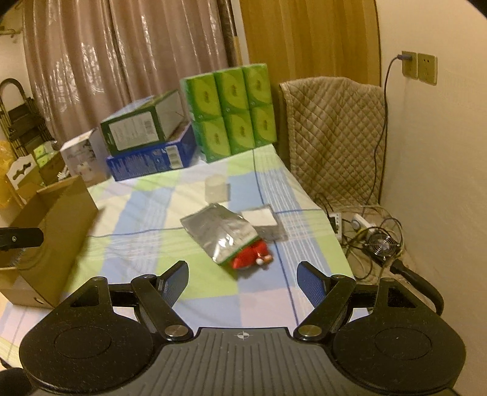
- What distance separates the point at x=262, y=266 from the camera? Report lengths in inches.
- Roughly 14.3 in from the viewpoint.
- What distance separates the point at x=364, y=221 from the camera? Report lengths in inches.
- Roughly 29.6 in from the viewpoint.
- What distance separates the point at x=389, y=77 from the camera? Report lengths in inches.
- Roughly 23.6 in from the viewpoint.
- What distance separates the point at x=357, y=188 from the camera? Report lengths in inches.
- Roughly 33.4 in from the viewpoint.
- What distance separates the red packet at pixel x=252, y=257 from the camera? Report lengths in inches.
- Roughly 13.7 in from the viewpoint.
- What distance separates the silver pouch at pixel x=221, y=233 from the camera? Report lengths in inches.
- Roughly 14.1 in from the viewpoint.
